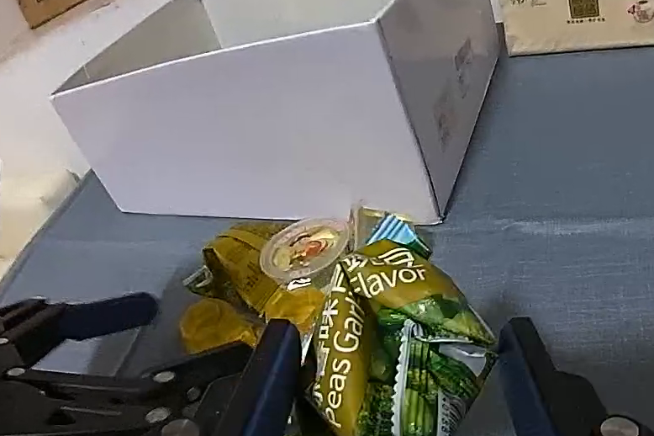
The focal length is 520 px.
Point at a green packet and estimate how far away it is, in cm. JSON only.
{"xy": [406, 355], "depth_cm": 10.4}
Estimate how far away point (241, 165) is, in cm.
29.7
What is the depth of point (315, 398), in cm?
10.4
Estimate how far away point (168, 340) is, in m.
0.269
